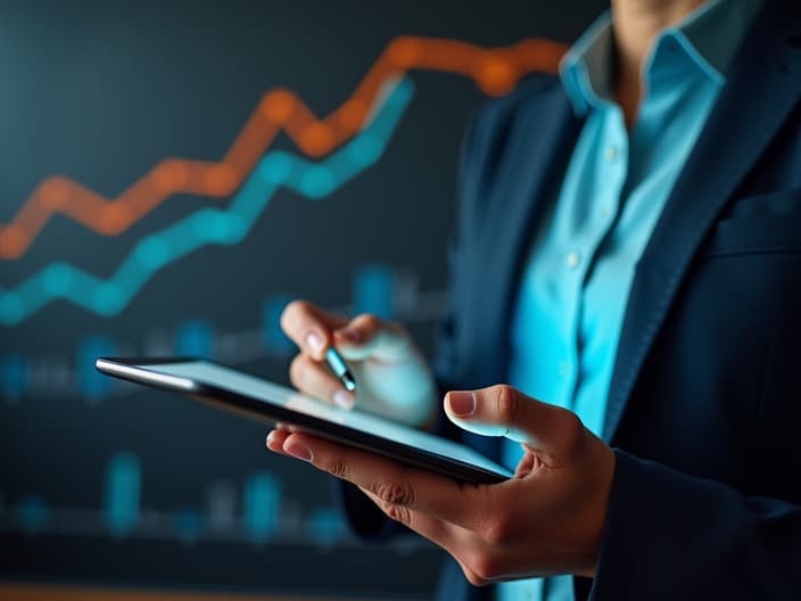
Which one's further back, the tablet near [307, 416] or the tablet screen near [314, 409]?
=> tablet screen
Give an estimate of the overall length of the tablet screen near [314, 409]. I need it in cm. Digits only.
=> 21.4
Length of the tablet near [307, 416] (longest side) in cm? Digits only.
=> 21.0
